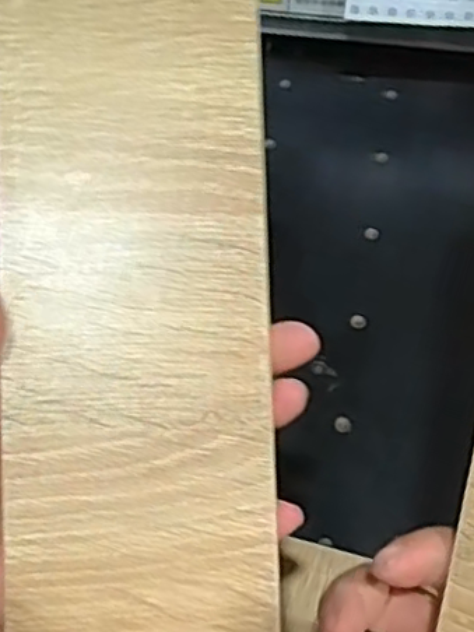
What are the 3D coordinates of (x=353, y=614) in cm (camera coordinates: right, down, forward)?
(3.7, 9.9, 26.4)

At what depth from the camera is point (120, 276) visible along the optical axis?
0.26m

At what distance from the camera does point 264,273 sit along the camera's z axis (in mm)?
274

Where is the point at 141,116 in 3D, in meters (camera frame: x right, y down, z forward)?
(-0.033, -0.066, 0.268)

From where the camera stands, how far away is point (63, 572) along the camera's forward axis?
24.3 centimetres

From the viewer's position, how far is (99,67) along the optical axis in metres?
0.27

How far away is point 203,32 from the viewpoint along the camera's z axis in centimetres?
28.0

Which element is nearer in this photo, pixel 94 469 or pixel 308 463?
pixel 94 469

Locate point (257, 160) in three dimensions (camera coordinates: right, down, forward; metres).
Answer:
(0.006, -0.053, 0.279)

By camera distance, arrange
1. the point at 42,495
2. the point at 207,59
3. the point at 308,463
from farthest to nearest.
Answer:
1. the point at 308,463
2. the point at 207,59
3. the point at 42,495

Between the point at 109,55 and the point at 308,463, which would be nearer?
the point at 109,55

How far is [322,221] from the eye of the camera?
0.56m

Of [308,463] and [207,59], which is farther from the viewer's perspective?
[308,463]

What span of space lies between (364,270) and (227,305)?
11.06 inches

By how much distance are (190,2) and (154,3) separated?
0.042ft

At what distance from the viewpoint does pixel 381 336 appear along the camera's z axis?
51.1 centimetres

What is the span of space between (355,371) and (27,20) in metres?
0.30

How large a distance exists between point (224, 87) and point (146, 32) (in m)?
0.03

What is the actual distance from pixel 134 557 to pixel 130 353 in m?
0.07

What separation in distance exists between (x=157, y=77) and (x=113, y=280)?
0.07 meters

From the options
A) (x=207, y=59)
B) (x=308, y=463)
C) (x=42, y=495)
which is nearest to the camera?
(x=42, y=495)

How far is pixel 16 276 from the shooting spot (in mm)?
248

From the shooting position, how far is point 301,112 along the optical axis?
632 millimetres
